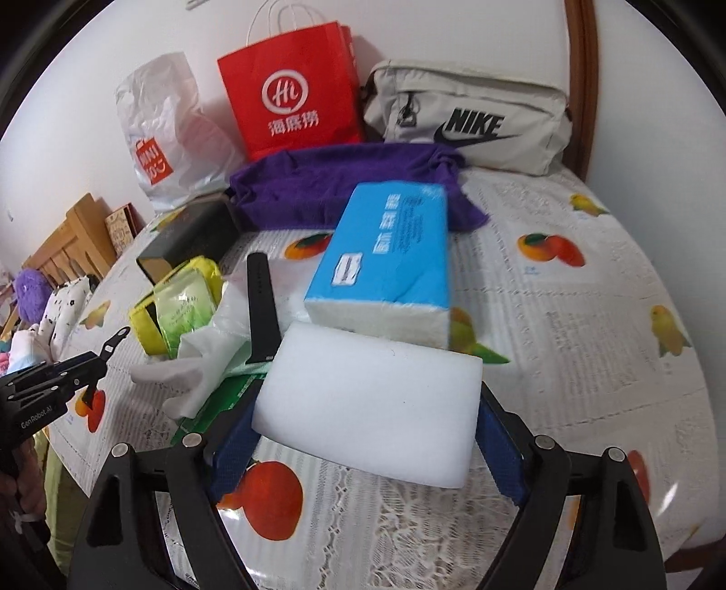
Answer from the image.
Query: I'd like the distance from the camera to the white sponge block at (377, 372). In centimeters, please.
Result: ~9.9 centimeters
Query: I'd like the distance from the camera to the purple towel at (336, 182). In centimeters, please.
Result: ~38.8 centimeters
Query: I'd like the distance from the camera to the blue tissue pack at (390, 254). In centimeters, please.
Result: ~17.6 centimeters
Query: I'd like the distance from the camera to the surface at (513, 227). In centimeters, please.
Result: ~27.8 centimeters
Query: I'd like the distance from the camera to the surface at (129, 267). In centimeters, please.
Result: ~35.9 centimeters
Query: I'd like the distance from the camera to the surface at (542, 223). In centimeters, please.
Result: ~28.0 centimeters
